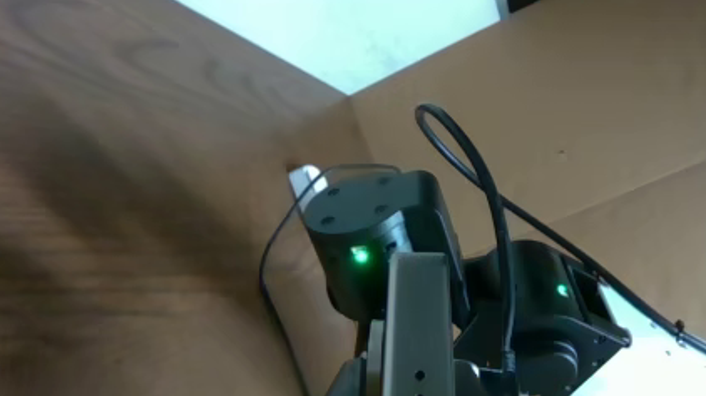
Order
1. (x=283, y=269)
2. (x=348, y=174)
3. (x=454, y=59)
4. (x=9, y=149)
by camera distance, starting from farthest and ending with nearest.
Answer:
1. (x=454, y=59)
2. (x=348, y=174)
3. (x=283, y=269)
4. (x=9, y=149)

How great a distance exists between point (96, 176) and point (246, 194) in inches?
8.31

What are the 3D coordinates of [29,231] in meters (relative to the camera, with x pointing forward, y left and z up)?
(0.367, 0.200, -0.021)

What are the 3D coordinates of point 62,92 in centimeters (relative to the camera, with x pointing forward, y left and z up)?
(44.1, 21.7, 8.0)

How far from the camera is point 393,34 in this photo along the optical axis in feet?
3.180

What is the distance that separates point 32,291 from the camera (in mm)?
351

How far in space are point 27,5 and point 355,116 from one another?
0.785m

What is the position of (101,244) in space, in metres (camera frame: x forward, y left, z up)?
(0.414, 0.178, -0.034)

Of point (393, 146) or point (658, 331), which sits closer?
point (658, 331)

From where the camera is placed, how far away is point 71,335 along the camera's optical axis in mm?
361

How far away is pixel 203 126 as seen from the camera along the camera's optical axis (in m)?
0.609

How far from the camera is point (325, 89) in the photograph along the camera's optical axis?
107.3 cm

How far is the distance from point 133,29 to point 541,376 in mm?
499

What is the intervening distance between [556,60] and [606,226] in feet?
1.063

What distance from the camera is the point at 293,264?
0.667 metres

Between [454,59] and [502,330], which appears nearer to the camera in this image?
[502,330]

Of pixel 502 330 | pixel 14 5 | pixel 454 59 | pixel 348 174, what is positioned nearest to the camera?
pixel 502 330

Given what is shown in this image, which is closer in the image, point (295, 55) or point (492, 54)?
point (295, 55)

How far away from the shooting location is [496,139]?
1.035 meters

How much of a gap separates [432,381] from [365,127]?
1112 millimetres

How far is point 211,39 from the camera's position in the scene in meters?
0.714

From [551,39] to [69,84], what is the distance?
2.713 ft

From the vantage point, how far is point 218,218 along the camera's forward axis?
1.846ft
